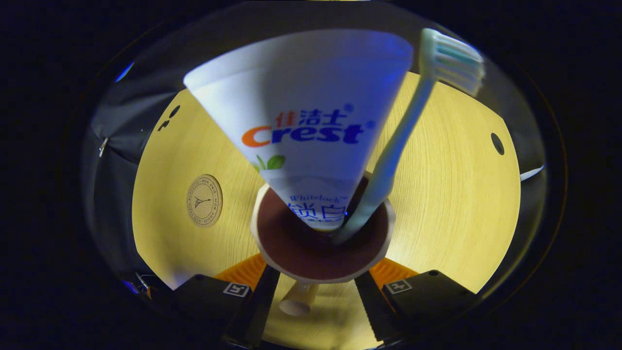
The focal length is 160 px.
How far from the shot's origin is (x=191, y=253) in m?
0.192

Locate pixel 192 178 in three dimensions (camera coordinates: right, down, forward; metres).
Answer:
(-0.214, -0.002, 0.223)

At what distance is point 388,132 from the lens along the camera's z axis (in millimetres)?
182

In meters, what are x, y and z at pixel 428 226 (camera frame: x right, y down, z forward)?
(0.145, 0.066, 0.145)

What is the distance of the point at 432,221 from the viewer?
5.73 inches

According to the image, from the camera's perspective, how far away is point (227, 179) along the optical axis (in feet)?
0.682

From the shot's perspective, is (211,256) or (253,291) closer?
(253,291)

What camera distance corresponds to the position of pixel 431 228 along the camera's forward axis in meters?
0.144

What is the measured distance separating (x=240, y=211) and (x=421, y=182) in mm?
240

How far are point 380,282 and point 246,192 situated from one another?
0.627 ft

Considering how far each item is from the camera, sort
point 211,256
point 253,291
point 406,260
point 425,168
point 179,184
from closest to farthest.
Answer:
point 253,291, point 406,260, point 425,168, point 211,256, point 179,184

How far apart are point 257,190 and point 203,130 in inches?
7.83

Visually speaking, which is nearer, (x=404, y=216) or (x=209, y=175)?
(x=404, y=216)

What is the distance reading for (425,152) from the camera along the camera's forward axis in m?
0.165

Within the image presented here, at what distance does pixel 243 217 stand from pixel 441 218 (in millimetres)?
265

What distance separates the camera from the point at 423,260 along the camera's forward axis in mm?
135

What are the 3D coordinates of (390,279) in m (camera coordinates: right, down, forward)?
(0.052, 0.075, 0.073)

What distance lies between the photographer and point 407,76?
19.8 centimetres

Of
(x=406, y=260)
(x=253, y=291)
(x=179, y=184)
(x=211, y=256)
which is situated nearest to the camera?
(x=253, y=291)

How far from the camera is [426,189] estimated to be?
0.156 m

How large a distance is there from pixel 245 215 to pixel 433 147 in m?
0.279

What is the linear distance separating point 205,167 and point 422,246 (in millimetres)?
348

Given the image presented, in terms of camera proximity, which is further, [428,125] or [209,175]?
[209,175]
